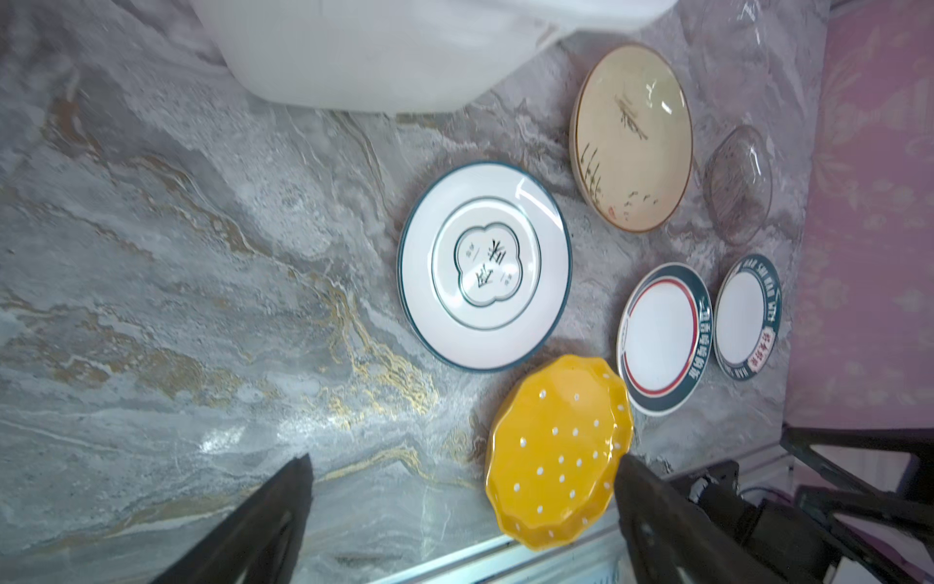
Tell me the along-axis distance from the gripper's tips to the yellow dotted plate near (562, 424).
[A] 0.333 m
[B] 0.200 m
B
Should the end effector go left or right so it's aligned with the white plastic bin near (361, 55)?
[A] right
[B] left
B
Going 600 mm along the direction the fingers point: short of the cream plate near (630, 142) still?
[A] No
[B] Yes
A
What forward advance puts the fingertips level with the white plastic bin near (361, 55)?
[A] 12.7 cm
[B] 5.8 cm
A
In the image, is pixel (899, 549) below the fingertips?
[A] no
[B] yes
B
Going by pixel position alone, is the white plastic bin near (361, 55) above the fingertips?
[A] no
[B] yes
B
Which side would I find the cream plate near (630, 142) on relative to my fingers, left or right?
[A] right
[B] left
A
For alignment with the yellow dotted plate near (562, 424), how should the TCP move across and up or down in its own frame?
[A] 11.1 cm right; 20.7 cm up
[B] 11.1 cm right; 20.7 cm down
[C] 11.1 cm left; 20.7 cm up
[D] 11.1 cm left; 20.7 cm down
B
